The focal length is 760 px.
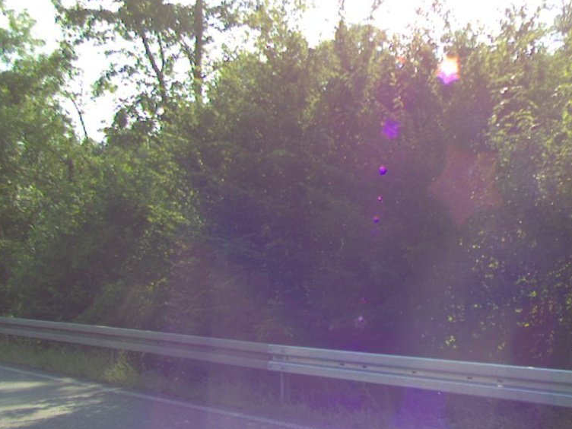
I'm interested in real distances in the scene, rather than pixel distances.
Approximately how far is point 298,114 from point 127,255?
663 cm

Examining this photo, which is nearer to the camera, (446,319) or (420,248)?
(420,248)

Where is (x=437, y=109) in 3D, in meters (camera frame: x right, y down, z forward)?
(2.01, -1.34, 9.94)

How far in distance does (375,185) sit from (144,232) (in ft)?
22.0

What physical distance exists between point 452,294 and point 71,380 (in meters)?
5.49

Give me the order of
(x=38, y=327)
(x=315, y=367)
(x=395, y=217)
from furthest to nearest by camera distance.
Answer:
(x=38, y=327) → (x=395, y=217) → (x=315, y=367)

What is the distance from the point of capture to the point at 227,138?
36.1ft

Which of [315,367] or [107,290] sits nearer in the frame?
[315,367]

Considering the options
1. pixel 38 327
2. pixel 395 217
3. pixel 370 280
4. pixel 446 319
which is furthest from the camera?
pixel 38 327

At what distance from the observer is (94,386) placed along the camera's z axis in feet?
34.3

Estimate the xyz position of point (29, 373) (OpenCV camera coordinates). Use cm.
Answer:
(-384, 236, 1176)

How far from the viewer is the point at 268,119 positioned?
32.7 ft

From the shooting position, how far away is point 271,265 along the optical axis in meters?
10.4

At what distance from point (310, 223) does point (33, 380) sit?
14.6 ft

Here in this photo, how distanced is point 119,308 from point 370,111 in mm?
7419

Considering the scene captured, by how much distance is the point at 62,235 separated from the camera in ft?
56.5

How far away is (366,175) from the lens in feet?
32.5

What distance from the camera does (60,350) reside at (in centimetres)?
1287

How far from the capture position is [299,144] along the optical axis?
408 inches

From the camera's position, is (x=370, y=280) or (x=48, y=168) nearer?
(x=370, y=280)

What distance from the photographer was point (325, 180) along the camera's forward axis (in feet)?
33.7

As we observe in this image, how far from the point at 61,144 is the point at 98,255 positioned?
10.7 m

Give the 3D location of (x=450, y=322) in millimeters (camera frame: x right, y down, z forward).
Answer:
(2517, 1585, 11287)
